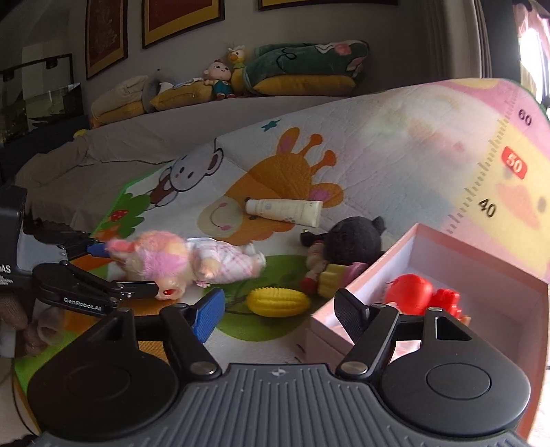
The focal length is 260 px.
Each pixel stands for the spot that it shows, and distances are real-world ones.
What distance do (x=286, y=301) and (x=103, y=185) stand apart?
124.3 cm

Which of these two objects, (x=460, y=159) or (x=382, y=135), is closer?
(x=460, y=159)

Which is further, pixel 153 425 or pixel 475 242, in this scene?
pixel 475 242

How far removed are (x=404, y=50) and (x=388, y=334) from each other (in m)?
1.26

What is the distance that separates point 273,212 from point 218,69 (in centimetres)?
111.2

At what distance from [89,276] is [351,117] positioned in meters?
0.44

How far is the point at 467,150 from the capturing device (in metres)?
0.30

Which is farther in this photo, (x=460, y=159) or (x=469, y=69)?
(x=469, y=69)

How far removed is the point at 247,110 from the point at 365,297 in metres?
1.05

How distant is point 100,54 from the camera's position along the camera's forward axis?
4.515 feet

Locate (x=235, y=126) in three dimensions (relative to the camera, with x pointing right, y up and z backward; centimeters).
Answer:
(-20.0, 49.3, -111.5)

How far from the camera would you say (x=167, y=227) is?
17.95 inches

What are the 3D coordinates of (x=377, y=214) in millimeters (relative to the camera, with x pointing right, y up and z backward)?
(150, 27, -371)

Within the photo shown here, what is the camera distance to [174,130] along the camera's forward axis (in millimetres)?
1240

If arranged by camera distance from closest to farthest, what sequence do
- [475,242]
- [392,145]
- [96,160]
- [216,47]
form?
1. [475,242]
2. [392,145]
3. [216,47]
4. [96,160]

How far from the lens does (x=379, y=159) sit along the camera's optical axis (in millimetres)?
367

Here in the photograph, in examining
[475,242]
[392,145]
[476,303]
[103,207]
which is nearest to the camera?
[476,303]

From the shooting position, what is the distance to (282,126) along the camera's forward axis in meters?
0.49

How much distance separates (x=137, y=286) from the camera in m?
0.21

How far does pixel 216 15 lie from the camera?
102.7 cm

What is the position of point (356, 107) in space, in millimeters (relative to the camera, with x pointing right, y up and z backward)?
(142, 229, -415)

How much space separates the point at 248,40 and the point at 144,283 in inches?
53.18

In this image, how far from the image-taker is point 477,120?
296mm
